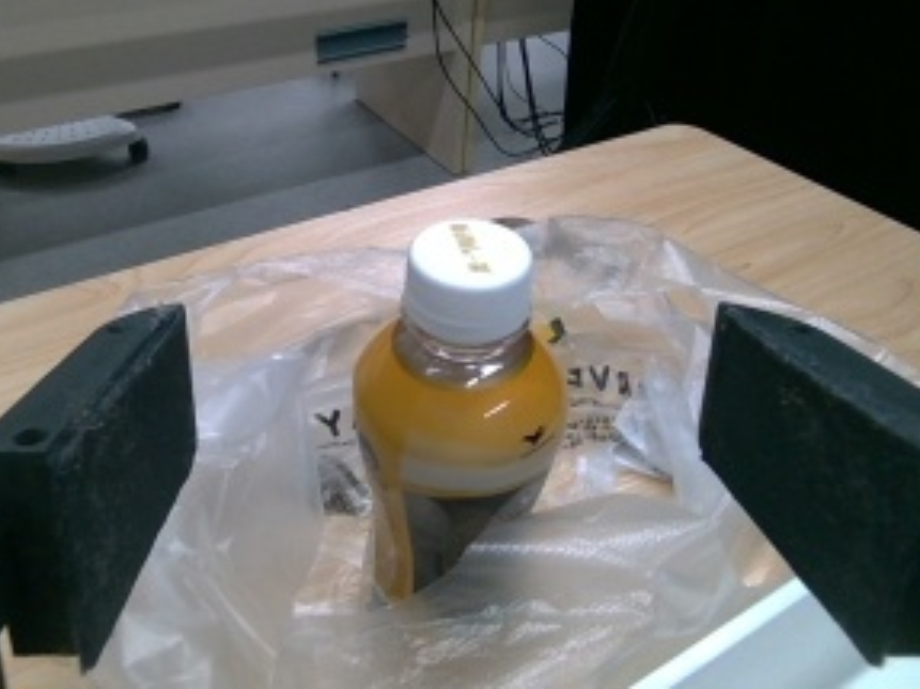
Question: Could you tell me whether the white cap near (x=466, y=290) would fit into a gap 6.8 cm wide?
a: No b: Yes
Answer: b: Yes

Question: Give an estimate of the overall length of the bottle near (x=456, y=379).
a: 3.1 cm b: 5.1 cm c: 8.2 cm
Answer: c: 8.2 cm

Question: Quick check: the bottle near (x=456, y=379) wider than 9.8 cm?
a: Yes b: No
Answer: b: No

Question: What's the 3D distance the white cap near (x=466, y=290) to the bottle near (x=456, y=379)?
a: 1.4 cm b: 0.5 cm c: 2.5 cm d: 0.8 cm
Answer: c: 2.5 cm

